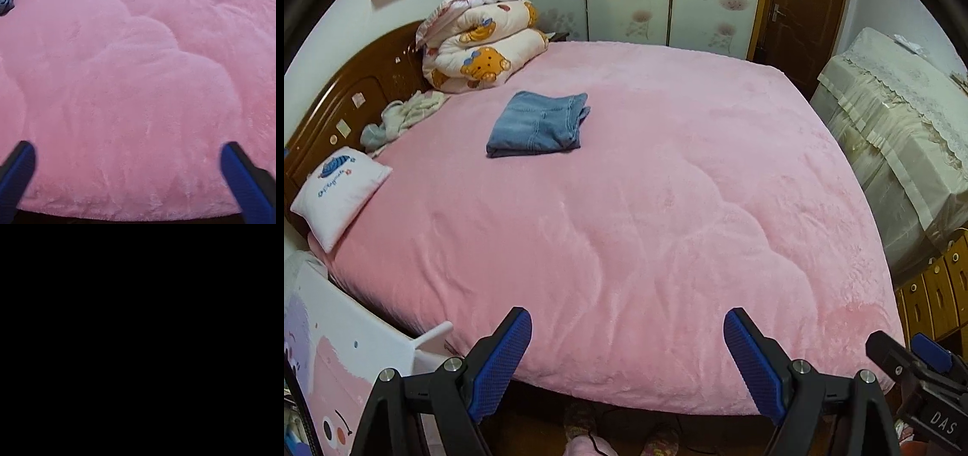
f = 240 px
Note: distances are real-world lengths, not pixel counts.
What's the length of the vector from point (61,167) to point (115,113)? About 6 in
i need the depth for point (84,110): About 18 in
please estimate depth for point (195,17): About 20 in
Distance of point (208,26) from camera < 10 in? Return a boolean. False
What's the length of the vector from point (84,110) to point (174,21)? About 11 in
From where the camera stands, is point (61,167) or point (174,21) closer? Point (61,167)
